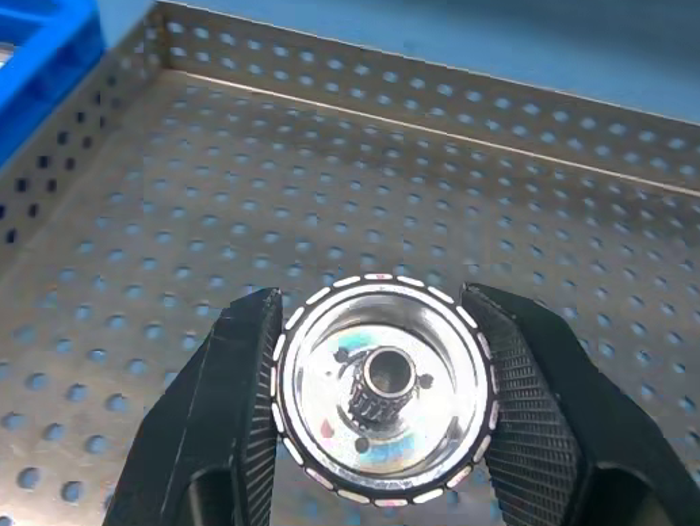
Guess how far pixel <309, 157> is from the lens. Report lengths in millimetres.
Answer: 293 millimetres
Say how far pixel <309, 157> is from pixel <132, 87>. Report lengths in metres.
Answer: 0.105 metres
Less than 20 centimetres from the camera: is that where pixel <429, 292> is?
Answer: yes
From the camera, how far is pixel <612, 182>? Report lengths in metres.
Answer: 0.321 metres
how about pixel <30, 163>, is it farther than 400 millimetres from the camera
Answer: no
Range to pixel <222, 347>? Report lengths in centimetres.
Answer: 8.1 centimetres
